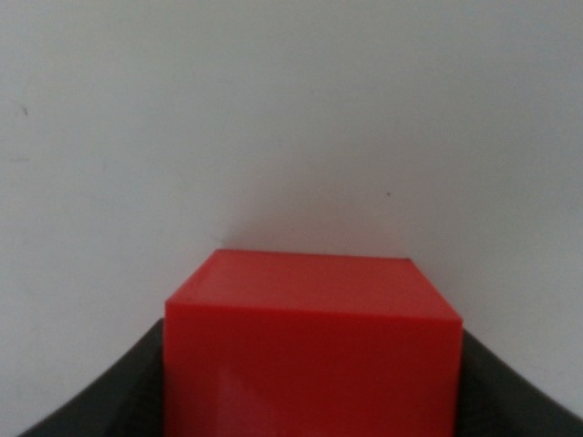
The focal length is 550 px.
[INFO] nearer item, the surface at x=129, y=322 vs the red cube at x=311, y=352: red cube at x=311, y=352
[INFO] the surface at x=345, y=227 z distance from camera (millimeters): 134
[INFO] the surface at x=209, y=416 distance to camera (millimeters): 96
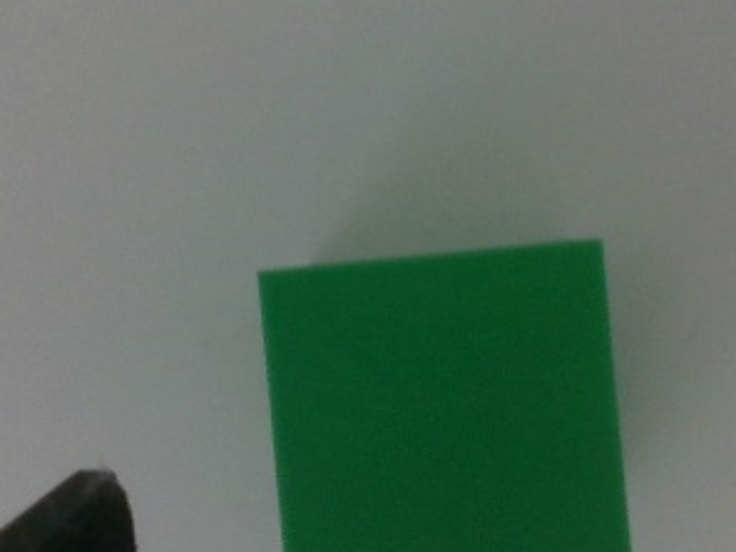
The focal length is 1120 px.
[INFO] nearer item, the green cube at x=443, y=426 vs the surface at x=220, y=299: green cube at x=443, y=426
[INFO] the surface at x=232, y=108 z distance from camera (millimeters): 209
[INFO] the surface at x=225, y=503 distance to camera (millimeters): 210
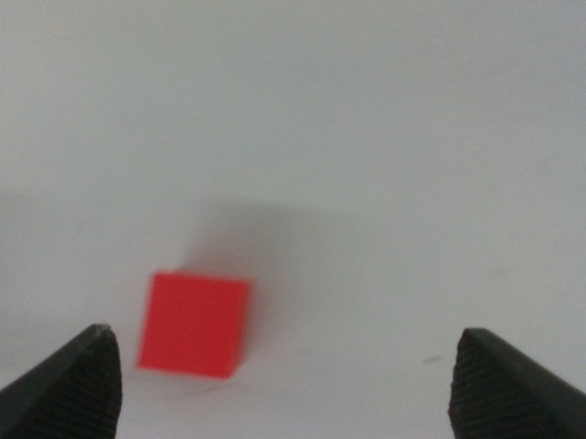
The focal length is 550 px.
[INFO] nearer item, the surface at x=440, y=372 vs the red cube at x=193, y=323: red cube at x=193, y=323
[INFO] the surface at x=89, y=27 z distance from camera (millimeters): 346
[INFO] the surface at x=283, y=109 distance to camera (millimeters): 341
